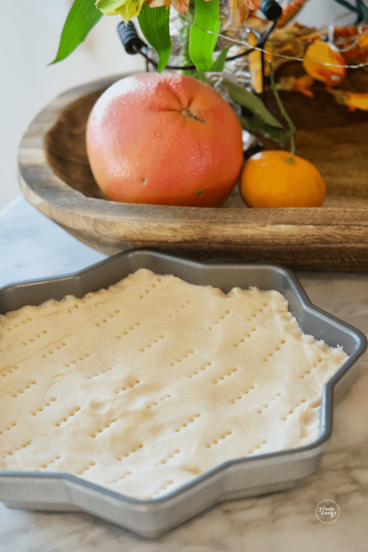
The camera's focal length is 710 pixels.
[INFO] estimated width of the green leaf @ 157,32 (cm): 1.9
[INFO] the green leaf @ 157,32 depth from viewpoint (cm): 54.3
